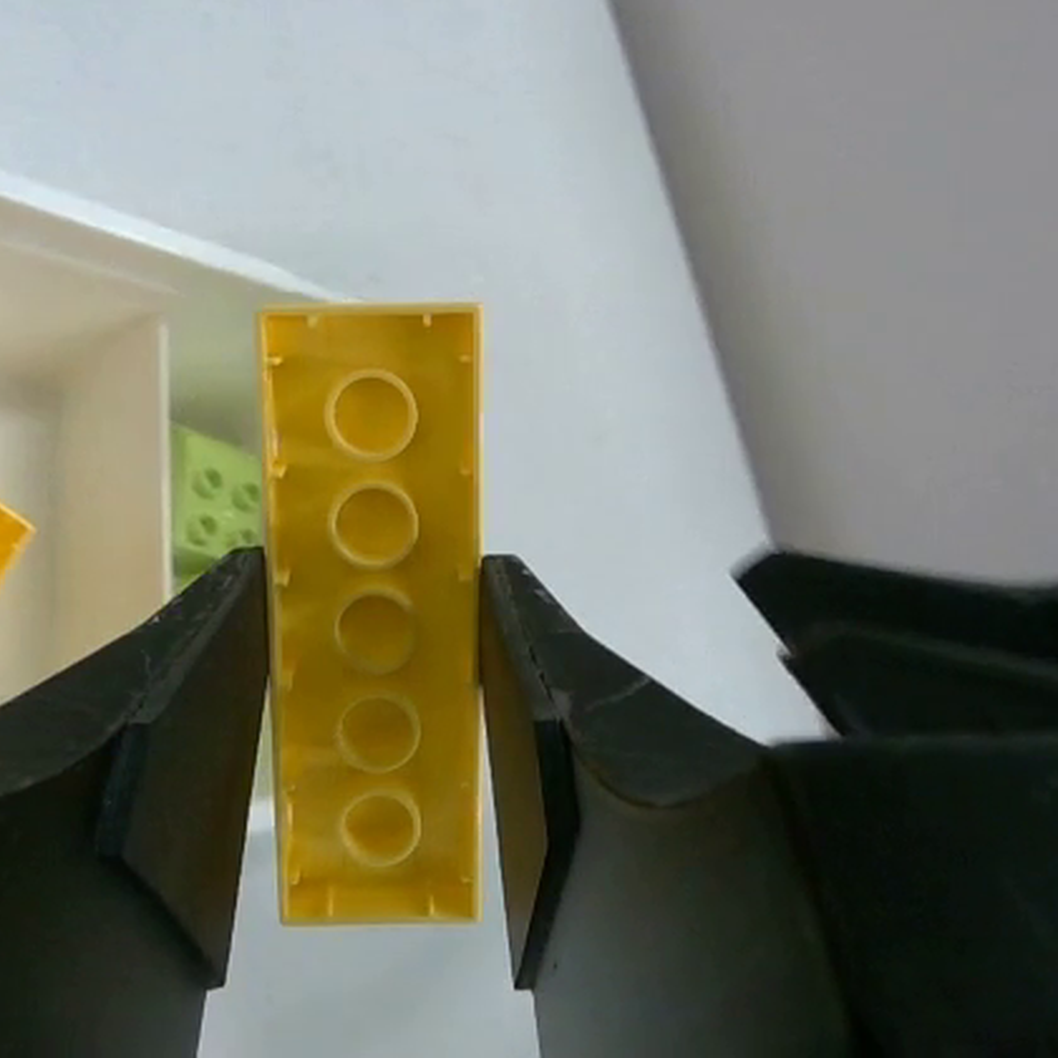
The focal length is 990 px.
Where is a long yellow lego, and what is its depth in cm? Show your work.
Pixel: (369, 389)
Opposite edges: (368, 307), (379, 921)
Span in pixels = √((379 − 368)² + (921 − 307)²) = 614 px
Actual span ≈ 8.8 cm
Depth = focal length × actual span ÷ span in pixels = 990 × 8.8 ÷ 614 = 14.2 cm
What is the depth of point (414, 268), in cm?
45.6
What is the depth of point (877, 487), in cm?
65.8
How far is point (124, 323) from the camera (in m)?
0.27
